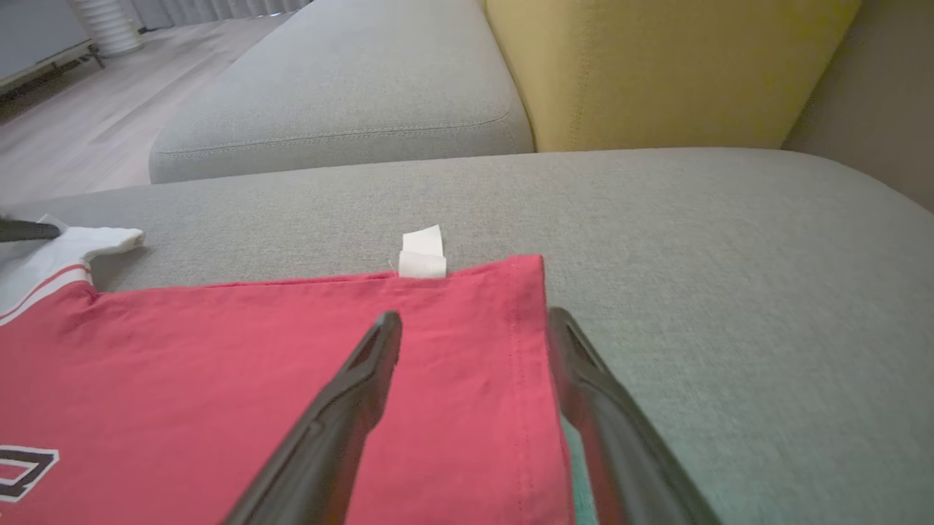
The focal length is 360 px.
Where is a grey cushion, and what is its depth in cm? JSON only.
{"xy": [374, 82], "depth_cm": 51.5}
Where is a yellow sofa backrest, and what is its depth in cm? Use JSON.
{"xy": [646, 74], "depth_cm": 37.6}
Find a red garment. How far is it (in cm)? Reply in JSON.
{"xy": [163, 380], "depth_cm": 17.2}
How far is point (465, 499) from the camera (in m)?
0.135
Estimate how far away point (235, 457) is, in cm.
14.7
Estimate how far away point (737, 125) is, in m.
0.419
